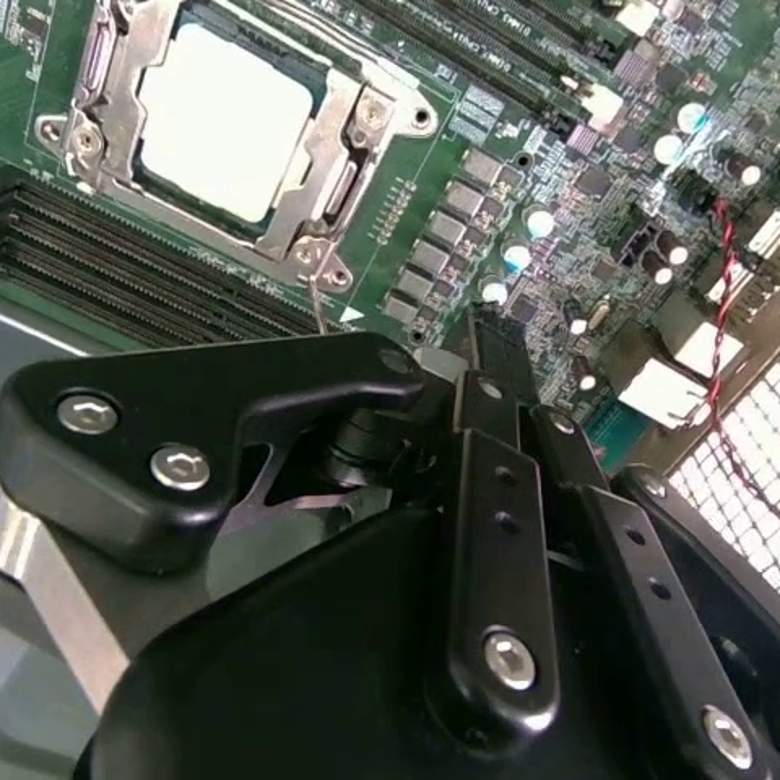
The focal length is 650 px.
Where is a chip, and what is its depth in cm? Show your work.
Position in the image: (228, 122)
Edge pixels: (145, 80), (289, 162)
Size in the image = sqrt((289 - 145)**2 + (162 - 80)**2) = 166 px
Real size ~ 4.4 cm
Depth = focal length * real size / size in the image = 650 * 4.4 / 166 = 17.2 cm
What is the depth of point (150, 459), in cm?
7.3
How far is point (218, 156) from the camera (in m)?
0.183
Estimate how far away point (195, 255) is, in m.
0.206
